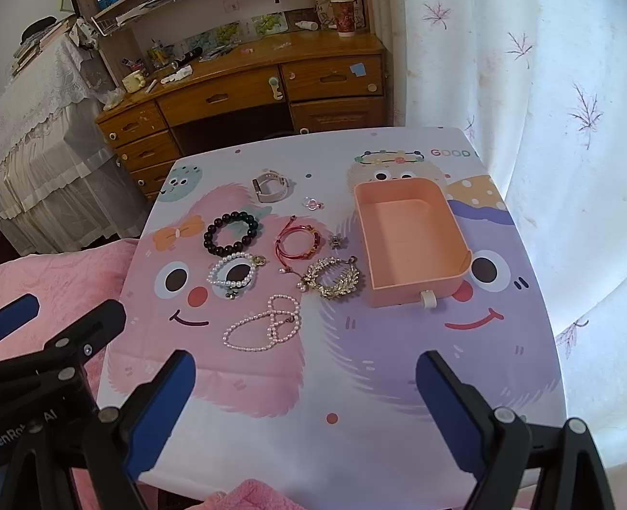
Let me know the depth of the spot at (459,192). 45.0 cm
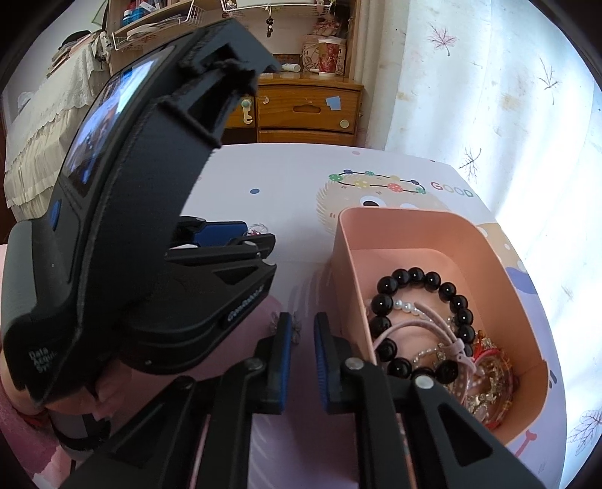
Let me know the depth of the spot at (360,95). 58.7 cm
